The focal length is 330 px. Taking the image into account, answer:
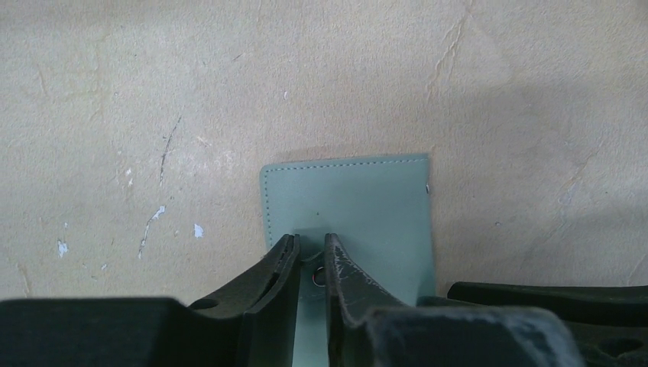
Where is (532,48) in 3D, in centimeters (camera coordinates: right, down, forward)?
(9.9, -6.7, 15.8)

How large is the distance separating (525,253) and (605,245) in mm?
42

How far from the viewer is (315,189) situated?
156 mm

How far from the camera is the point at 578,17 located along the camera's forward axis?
0.156m

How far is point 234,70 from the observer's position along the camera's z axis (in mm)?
158

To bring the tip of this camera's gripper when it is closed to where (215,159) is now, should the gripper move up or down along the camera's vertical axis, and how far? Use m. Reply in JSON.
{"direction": "up", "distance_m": 0.038}

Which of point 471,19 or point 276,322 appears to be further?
point 471,19

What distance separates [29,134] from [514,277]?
0.840 feet

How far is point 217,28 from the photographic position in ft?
0.513

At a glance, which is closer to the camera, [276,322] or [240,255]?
[276,322]

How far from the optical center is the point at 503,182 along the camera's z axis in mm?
164

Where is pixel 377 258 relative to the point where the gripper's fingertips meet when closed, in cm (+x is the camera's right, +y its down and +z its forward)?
(3.1, 0.9, 1.0)

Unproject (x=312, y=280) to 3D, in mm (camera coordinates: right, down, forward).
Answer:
(-8, 44, 155)

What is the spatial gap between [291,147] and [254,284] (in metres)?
0.089

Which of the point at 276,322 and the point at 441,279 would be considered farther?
the point at 441,279

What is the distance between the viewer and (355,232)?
0.515ft

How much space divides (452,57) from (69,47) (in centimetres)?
18.5

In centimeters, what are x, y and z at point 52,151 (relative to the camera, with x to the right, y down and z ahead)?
(-13.8, -1.7, 16.2)

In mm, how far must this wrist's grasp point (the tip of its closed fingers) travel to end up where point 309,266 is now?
14

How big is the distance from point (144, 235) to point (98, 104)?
0.225 feet

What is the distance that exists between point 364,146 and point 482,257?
84mm

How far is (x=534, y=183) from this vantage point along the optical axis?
16.5 centimetres

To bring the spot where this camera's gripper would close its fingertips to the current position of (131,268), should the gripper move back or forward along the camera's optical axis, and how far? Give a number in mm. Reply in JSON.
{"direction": "forward", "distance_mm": 20}

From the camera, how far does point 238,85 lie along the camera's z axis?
0.522 feet

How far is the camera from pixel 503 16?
156 mm
